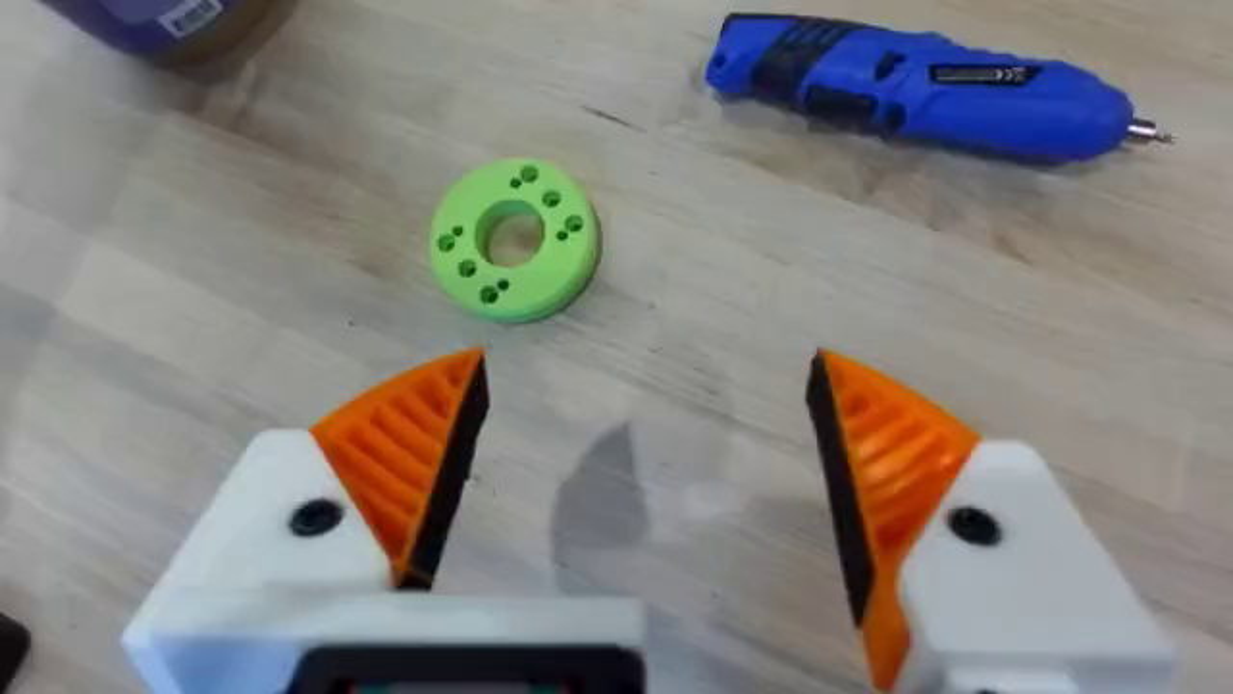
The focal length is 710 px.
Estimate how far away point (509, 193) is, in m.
0.38
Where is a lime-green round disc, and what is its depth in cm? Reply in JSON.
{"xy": [513, 236], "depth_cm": 39.0}
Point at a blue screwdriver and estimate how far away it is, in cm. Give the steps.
Location: (916, 87)
Edges: (930, 145), (950, 39)
Span in the image = sqrt((950 - 930)^2 + (145 - 39)^2) = 108 px
True span: about 5.1 cm
Depth = focal length * true span / span in the image = 710 * 5.1 / 108 = 33.5 cm
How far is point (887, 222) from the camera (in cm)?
37.2
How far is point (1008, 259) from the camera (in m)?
0.36
